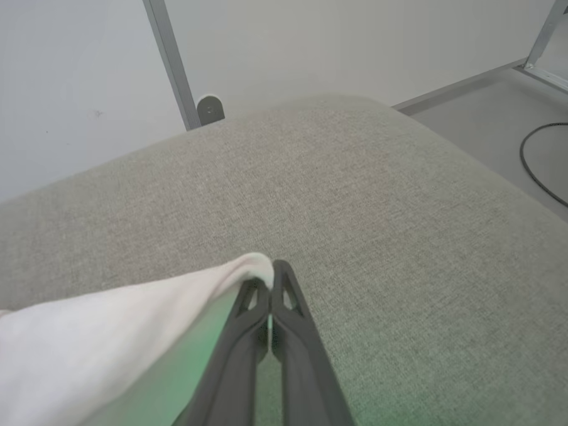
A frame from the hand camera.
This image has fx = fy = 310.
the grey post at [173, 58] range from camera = 14.8 inches
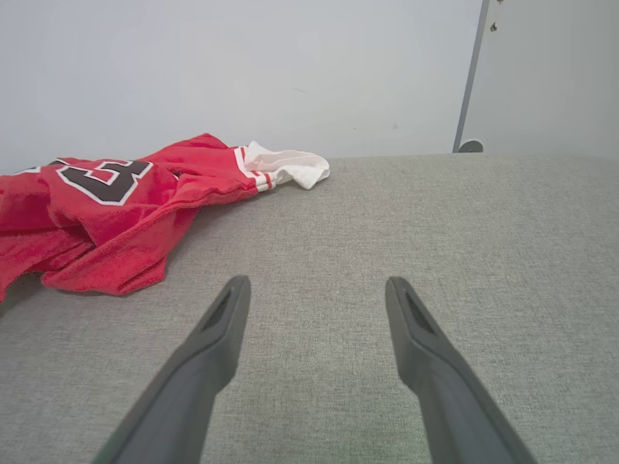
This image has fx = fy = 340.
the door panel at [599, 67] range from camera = 19.6 inches
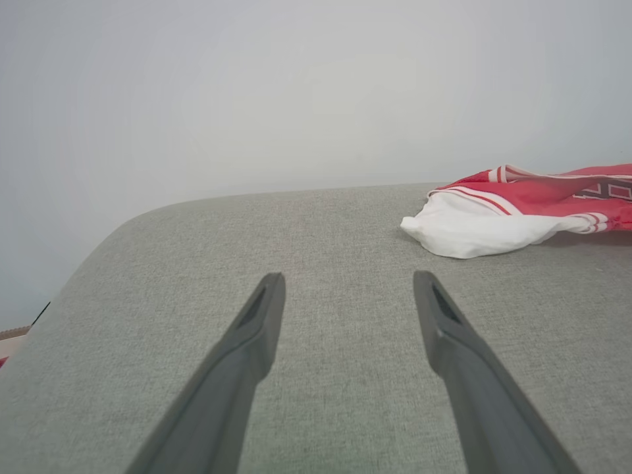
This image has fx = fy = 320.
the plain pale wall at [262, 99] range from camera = 19.1 inches
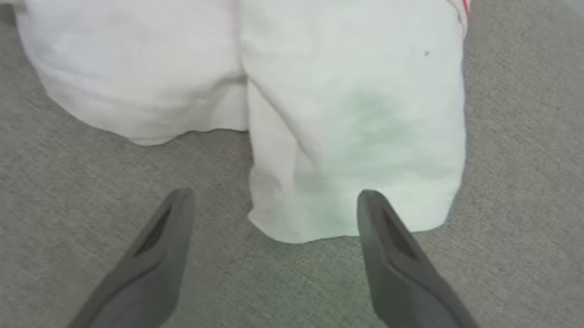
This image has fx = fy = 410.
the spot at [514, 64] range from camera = 9.5 inches
